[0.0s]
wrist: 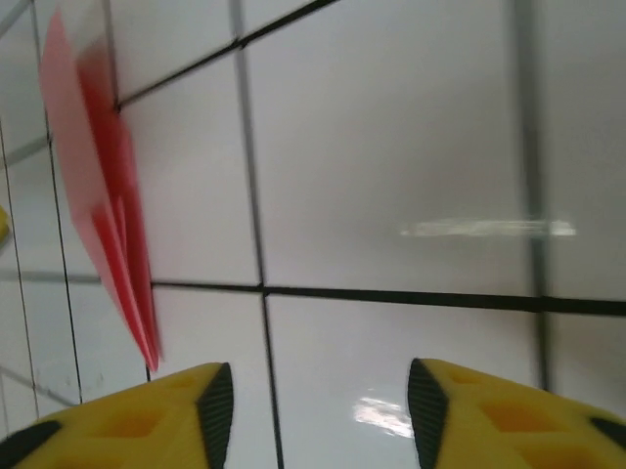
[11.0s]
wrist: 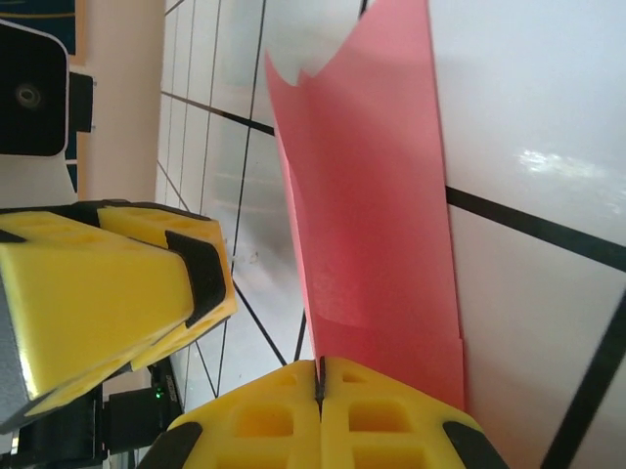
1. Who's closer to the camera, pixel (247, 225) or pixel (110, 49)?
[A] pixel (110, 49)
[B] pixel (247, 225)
[B]
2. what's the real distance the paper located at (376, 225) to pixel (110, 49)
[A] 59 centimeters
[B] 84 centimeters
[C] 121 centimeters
[A]
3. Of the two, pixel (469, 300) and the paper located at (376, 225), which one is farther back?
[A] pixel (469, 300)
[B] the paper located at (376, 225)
[B]
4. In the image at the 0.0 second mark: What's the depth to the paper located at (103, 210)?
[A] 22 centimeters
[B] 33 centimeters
[A]
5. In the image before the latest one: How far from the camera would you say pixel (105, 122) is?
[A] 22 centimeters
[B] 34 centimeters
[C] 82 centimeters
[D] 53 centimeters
[A]
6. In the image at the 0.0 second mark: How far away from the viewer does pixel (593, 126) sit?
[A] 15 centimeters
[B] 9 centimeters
[B]
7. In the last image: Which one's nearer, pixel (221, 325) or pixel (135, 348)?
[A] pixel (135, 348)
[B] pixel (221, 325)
[A]
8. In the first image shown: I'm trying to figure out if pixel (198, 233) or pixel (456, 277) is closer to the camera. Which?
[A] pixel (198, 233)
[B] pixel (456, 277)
[B]
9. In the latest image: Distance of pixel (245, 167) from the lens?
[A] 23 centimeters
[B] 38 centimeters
[A]
